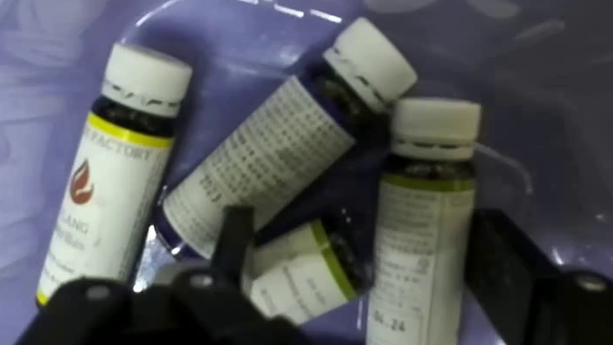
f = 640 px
Please tell me the depth of the point at (311, 169) as seen from the camera. Tell me briefly. Answer: It's about 16.2 cm away.
Looking at this photo, is the point at (315, 227) farther from the camera than the point at (3, 329)? Write 1 for yes and 0 for no. Answer: 0
Tell me the distance from the camera to the point at (510, 76). Tell me briefly. Answer: 17.9 cm, roughly.
Depth of the point at (353, 183) from the viewer? Tell me briefly. Answer: It's 17.8 cm away.
Taking depth into account, what's the distance between the point at (46, 199) and the point at (353, 183)? Tell me briefly. Answer: I'd say 9.3 cm.
